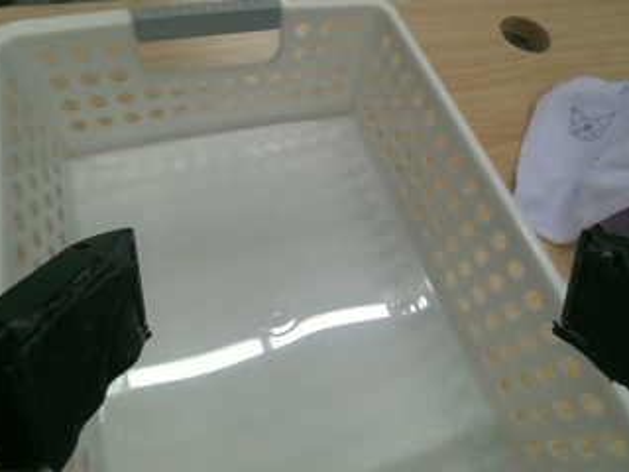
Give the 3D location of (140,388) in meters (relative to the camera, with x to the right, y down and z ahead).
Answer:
(-0.086, 0.075, 0.208)

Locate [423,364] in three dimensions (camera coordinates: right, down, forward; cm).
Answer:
(6.0, 7.1, 23.4)

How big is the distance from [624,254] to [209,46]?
318 mm

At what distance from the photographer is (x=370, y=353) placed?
0.23 metres

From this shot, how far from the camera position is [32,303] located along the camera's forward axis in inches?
2.31

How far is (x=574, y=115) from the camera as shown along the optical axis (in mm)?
329

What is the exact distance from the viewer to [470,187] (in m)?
0.21

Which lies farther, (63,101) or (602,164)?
(602,164)

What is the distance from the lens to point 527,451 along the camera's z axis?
20.8cm

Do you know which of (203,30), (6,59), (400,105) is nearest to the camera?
(6,59)

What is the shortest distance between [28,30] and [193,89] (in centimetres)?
8.4

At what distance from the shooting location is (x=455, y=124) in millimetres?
213

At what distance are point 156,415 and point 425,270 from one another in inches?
6.62

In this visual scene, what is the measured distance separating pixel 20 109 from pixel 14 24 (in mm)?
39

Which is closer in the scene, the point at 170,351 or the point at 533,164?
the point at 170,351

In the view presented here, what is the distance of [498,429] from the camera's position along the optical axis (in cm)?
22.3

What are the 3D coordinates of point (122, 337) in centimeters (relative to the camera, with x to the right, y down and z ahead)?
(-3.6, 1.9, 7.9)

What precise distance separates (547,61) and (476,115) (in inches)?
4.33

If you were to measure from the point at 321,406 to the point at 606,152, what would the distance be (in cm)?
27.3

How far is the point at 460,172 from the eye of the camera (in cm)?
21.5

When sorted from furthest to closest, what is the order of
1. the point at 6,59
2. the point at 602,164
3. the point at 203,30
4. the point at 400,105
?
the point at 602,164 → the point at 400,105 → the point at 203,30 → the point at 6,59

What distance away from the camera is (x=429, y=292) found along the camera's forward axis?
255mm

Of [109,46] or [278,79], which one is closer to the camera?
[109,46]
